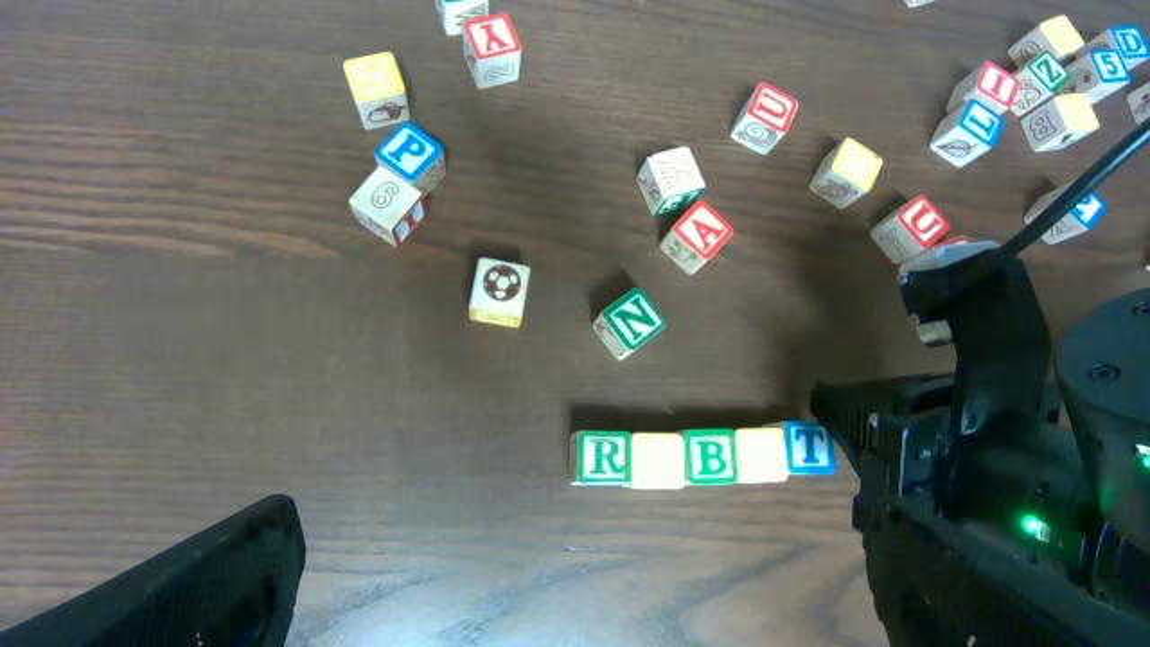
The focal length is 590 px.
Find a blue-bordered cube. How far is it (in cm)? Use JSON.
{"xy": [408, 153], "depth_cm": 34.0}
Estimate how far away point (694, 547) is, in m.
0.342
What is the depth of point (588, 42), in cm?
41.5
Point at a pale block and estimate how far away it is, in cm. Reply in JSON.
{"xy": [656, 448], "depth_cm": 32.2}
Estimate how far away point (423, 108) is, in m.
0.381
